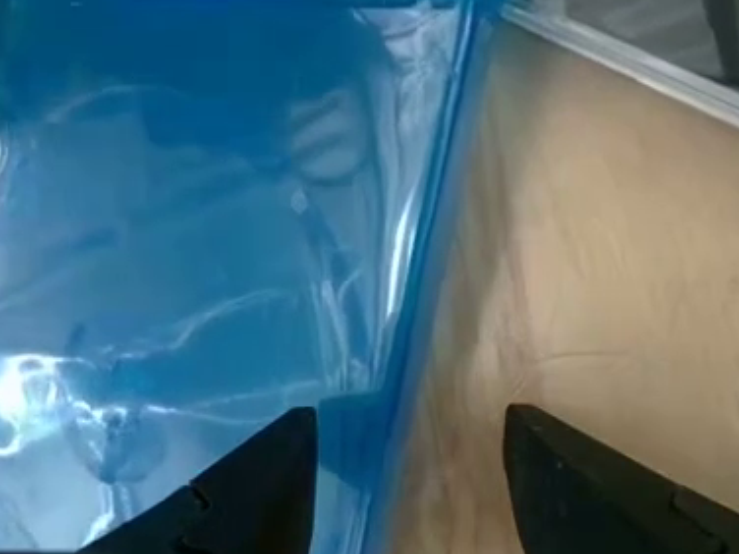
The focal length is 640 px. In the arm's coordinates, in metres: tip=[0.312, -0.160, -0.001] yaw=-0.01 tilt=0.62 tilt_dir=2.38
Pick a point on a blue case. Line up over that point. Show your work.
Blue case: at (177, 262)
Spot straight below the gripper: (442, 430)
Gap right in the image ≈ -0.056 m
Gap up in the image ≈ 0.035 m
Image right, in the arm's axes = (cos(yaw), sin(yaw)) = (cos(-0.01), sin(-0.01)) = (1.000, -0.010)
Image up, in the arm's axes = (-sin(yaw), cos(yaw)) = (0.010, 1.000)
Move = gap right × image right + gap up × image up = -0.056 × (1.000, -0.010) + 0.035 × (0.010, 1.000) = (-0.056, 0.036) m
Goal = tip + move = (0.312, -0.160) + (-0.056, 0.036) = (0.256, -0.124) m
Length of the move = √((-0.056)² + 0.036²) = 0.067 m
Lined up already (within 0.02 m)? 0.067 ≥ 0.02, so no
